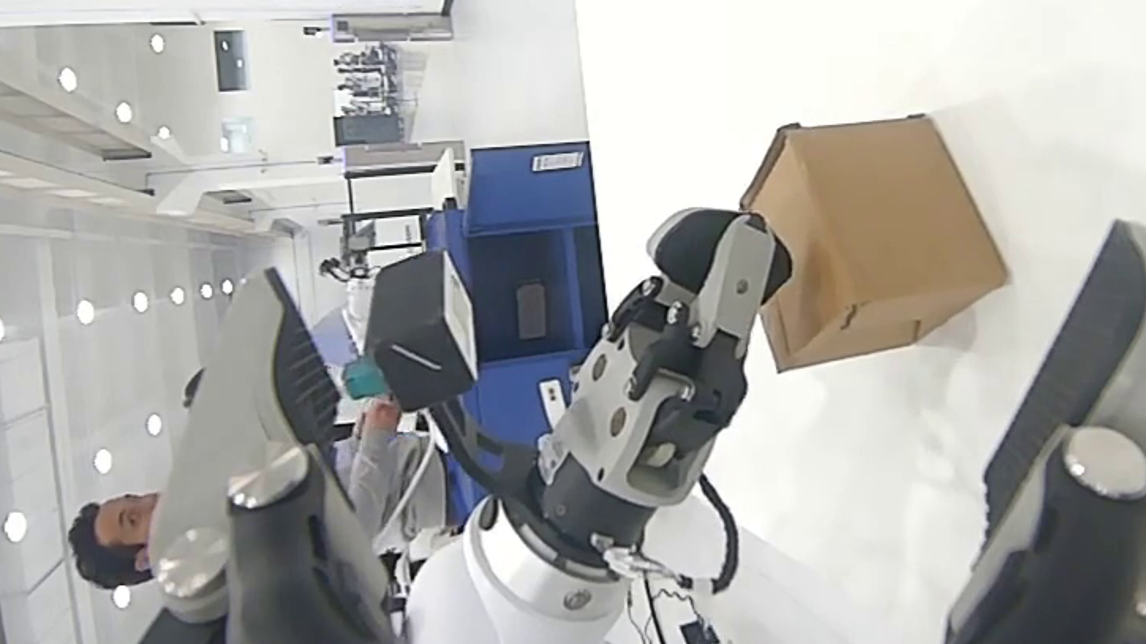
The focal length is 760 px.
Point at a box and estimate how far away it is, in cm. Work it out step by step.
Position in the image: (873, 209)
Edges: (849, 126), (895, 345)
Size in the image = sqrt((895 - 849)^2 + (345 - 126)^2) = 224 px
Physical size ≈ 10.5 cm
Distance from the camera = focal length * physical size / size in the image = 760 * 10.5 / 224 = 35.6 cm
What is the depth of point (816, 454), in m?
0.481
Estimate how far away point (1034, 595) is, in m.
0.068
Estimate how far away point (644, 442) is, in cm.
29.8
